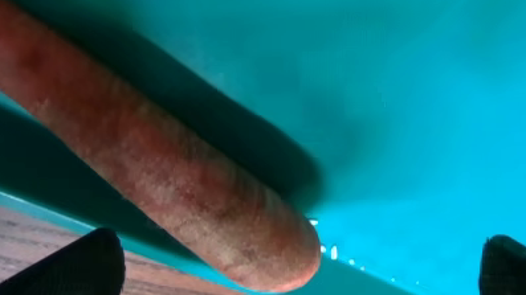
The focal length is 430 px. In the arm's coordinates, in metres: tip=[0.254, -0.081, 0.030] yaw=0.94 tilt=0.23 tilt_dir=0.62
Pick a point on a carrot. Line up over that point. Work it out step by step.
Carrot: at (191, 189)
Where the gripper would land: (272, 147)
Error right in the picture ≈ -0.023 m
Error up in the picture ≈ 0.007 m (measured parallel to the ground, though from here the point appears below the landing spot)
Picture right, in the arm's axes = (cos(yaw), sin(yaw)) = (cos(0.94), sin(0.94)) = (0.590, 0.808)
Picture up, in the arm's axes = (-sin(yaw), cos(yaw)) = (-0.808, 0.590)
Move = error right * picture right + error up * picture up = -0.023 * (0.590, 0.808) + 0.007 * (-0.808, 0.590) = (-0.019, -0.014) m
New position = tip + move = (0.254, -0.081) + (-0.019, -0.014) = (0.235, -0.095) m
Distance to move = sqrt((-0.019)^2 + (-0.014)^2) = 0.024 m
Lined up before moving (within 0.02 m)? 0.024 >= 0.02, so no
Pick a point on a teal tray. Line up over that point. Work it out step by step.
Teal tray: at (427, 28)
Where the gripper would land: (272, 147)
Error right in the picture ≈ 0.044 m
Error up in the picture ≈ 0.035 m
Picture right, in the arm's axes = (cos(yaw), sin(yaw)) = (cos(0.94), sin(0.94)) = (0.590, 0.808)
Picture up, in the arm's axes = (-sin(yaw), cos(yaw)) = (-0.808, 0.590)
Move = error right * picture right + error up * picture up = 0.044 * (0.590, 0.808) + 0.035 * (-0.808, 0.590) = (-0.002, 0.056) m
New position = tip + move = (0.254, -0.081) + (-0.002, 0.056) = (0.252, -0.025) m
Distance to move = sqrt((-0.002)^2 + 0.056^2) = 0.056 m
Lined up before moving (within 0.02 m)? 0.056 >= 0.02, so no
